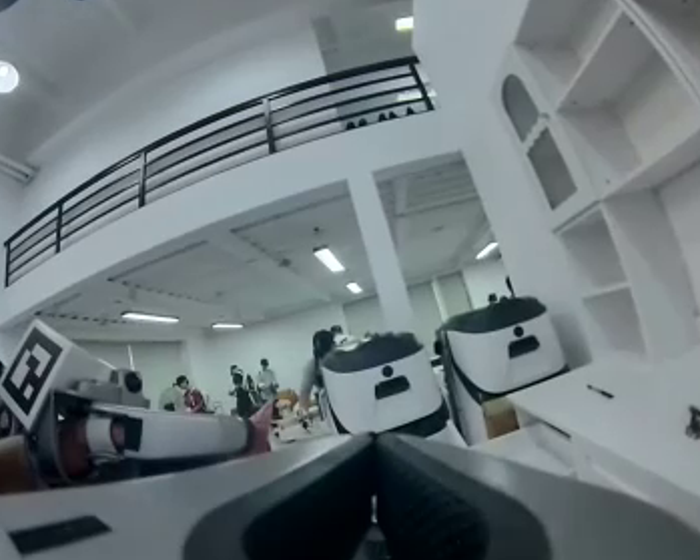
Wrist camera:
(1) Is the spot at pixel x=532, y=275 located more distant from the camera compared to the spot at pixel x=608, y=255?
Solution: yep
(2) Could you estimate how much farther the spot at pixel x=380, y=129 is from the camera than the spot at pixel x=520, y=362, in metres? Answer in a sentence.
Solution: I'd say 1.18 m.
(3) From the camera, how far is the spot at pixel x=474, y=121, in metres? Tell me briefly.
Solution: 1.87 m.
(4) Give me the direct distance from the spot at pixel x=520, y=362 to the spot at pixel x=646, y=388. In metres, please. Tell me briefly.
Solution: approx 0.75 m
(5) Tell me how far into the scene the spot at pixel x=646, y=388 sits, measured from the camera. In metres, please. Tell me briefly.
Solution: Roughly 0.50 m from the viewpoint.
